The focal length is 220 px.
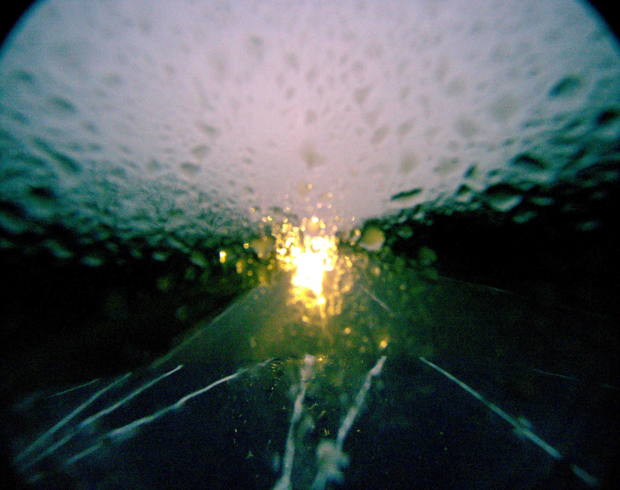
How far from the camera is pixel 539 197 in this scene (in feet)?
34.3

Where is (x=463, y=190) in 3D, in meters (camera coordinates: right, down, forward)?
(12.30, -4.61, 17.57)

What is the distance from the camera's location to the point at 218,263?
662 inches

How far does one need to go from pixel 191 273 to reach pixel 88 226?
40.9 meters

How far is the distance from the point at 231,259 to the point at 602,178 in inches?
867

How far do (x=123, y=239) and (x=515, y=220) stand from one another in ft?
78.1

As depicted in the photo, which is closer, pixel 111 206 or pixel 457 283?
pixel 457 283

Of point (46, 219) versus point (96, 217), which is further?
point (96, 217)

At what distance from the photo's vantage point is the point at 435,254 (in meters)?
17.4

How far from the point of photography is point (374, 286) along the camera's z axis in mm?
8574

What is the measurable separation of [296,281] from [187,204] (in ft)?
200

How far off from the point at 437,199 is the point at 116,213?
52171 mm

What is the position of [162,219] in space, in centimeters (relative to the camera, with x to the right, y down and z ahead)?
(-3326, -618, 4869)

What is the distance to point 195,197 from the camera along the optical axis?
58.8 metres

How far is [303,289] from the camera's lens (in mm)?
8374

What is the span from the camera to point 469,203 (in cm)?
1529

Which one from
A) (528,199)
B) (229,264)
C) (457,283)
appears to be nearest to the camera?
(457,283)

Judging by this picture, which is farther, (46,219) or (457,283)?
(46,219)

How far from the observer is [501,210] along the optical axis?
12491 millimetres

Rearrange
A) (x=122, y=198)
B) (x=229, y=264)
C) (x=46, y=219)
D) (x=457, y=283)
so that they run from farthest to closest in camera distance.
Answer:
(x=122, y=198) → (x=46, y=219) → (x=229, y=264) → (x=457, y=283)

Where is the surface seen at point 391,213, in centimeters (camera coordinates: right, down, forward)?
(1234, -519, 3348)

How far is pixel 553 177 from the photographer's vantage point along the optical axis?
376 inches

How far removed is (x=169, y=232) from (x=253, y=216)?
54.4 m
